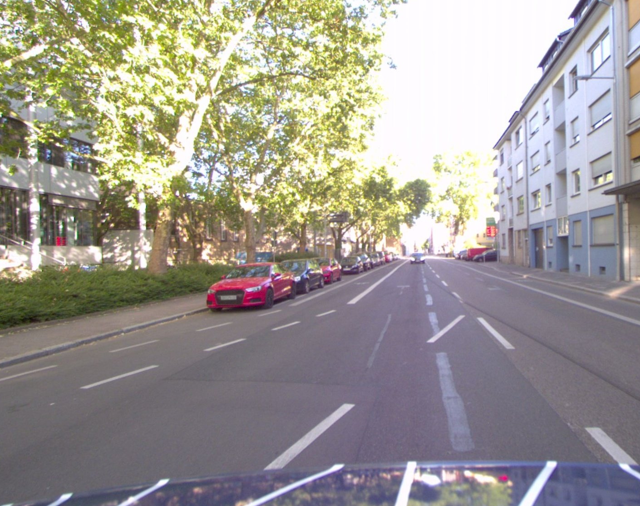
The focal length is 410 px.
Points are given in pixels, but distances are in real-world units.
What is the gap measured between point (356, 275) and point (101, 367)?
23.1 meters

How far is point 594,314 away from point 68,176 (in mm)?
30516

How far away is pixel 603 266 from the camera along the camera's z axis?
1676cm

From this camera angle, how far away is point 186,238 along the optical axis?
4717cm

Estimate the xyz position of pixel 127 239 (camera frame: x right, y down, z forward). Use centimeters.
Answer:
(-1621, -116, 4181)

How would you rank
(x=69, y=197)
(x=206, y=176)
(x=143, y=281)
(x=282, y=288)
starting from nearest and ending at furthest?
1. (x=282, y=288)
2. (x=143, y=281)
3. (x=69, y=197)
4. (x=206, y=176)

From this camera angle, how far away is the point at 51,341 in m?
10.1

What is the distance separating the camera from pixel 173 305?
15559 mm

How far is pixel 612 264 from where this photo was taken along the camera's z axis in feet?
52.1

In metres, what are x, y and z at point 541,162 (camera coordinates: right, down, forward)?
(15.50, -6.29, 26.15)

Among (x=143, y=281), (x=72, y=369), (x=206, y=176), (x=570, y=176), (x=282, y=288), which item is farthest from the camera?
(x=206, y=176)

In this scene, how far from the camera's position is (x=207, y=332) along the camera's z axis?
34.3 ft

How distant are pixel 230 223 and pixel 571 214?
144ft

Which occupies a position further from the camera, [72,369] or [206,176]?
[206,176]

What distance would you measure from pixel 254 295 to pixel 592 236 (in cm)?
1622

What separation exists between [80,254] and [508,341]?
96.9 ft

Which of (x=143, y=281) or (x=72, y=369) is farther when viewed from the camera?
(x=143, y=281)

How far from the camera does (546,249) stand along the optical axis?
83.0 feet

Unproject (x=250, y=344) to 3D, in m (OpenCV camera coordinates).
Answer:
(-1.23, 1.80, 8.63)

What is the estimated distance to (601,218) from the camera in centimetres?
1716

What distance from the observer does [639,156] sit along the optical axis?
1375 cm

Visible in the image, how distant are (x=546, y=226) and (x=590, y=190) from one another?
762 centimetres

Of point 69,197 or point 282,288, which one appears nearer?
point 282,288
